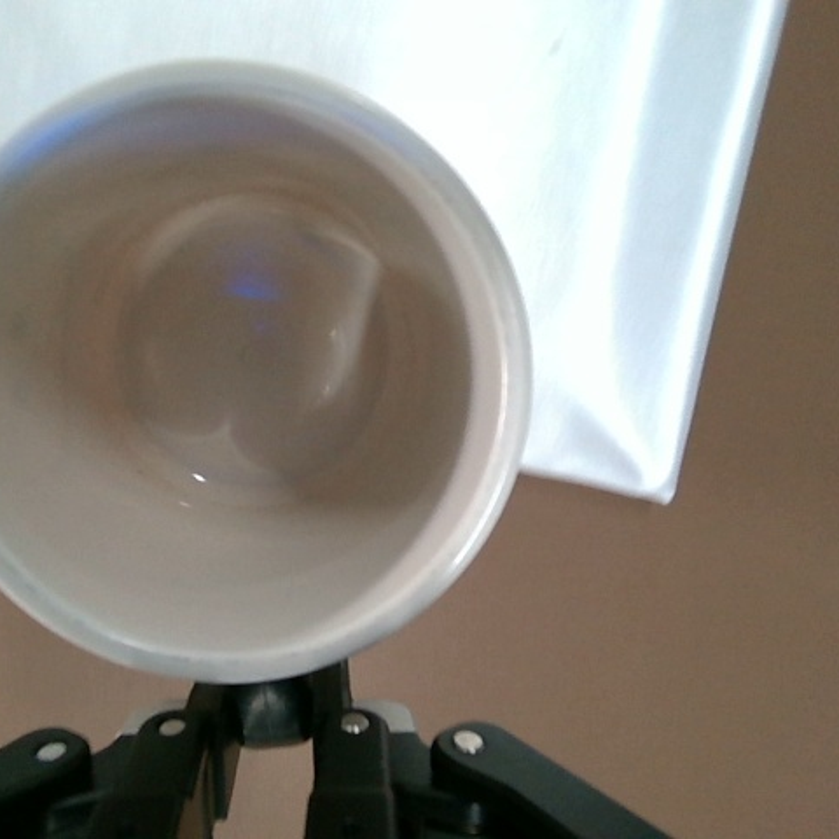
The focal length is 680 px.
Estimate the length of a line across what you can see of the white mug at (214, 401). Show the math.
Actual size ≈ 9.8 cm
Edge pixels: (160, 672), (280, 71)
Size in the image = √((280 - 160)² + (672 - 71)²) = 613 px
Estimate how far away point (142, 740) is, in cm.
11.4
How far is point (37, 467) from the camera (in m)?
0.127
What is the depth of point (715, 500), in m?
0.265
